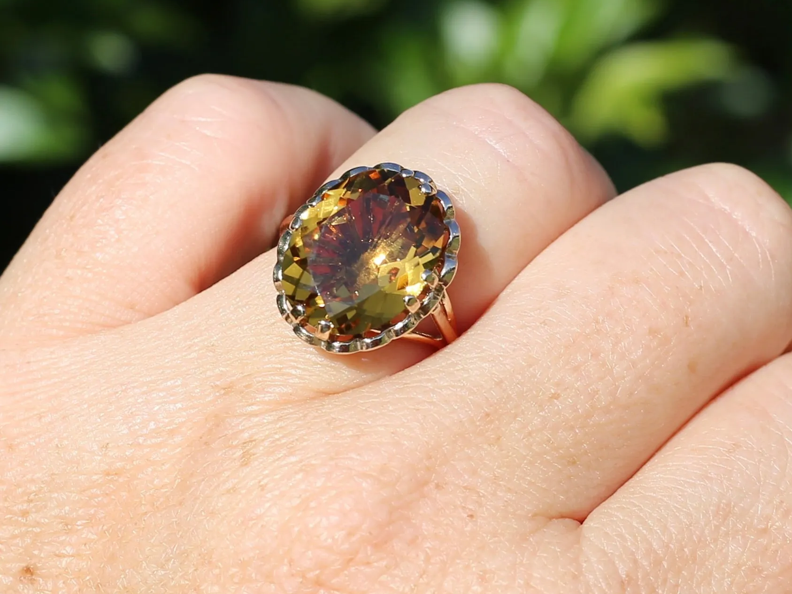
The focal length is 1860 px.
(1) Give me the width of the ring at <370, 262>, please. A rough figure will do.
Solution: 0.02 metres
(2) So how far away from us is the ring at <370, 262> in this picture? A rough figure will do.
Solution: 0.18 metres
